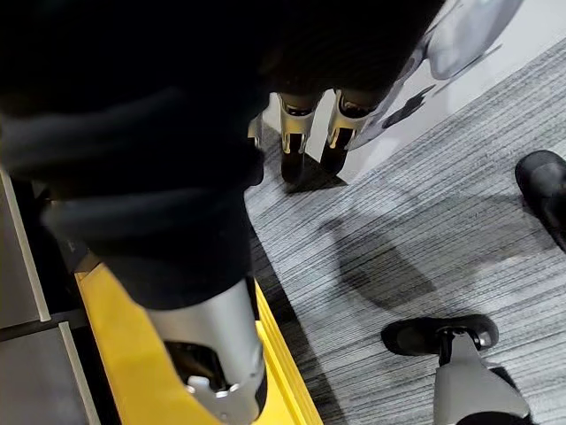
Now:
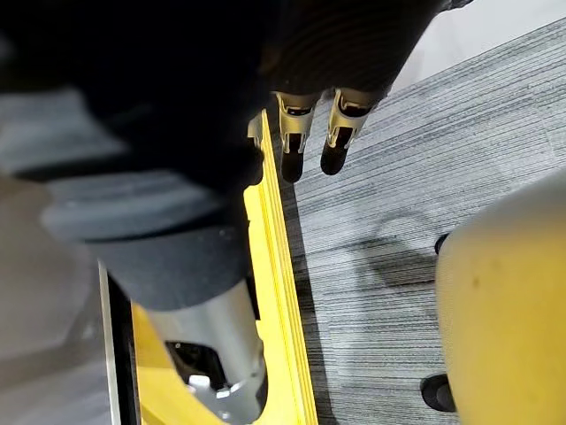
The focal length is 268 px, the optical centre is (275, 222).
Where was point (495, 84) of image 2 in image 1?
[454, 160]
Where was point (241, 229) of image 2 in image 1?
on the gripper
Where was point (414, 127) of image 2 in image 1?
[388, 212]
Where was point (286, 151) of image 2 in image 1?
on the gripper
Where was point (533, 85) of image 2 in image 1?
[491, 155]
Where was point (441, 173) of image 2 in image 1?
[430, 253]
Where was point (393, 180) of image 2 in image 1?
[384, 267]
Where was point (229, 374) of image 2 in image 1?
on the gripper
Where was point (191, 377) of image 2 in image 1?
on the gripper
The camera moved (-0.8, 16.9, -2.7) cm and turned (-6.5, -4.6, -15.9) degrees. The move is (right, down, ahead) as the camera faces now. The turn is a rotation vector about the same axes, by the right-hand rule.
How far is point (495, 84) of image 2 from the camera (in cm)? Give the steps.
Same point in image 1: (454, 160)
Lens distortion: small
Without the rotation = (454, 160) rotated by (6.5, 4.6, 15.9) degrees = (507, 182)
Parallax in y = 182 - 84 = 98 px
Pixels from centre = 182 - 222 = -40 px
Depth = (focal length * move down - pixels from centre * move ahead) / parallax = (268 * 16.9 - (-40) * (-2.7)) / 98 = (4529.2 - 108) / 98 = 4421.2 / 98 = 45.1 cm
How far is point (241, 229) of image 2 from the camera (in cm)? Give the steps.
Same point in image 1: it moves with the camera, so can't triangulate
Depth by eye ~ 5.8 cm
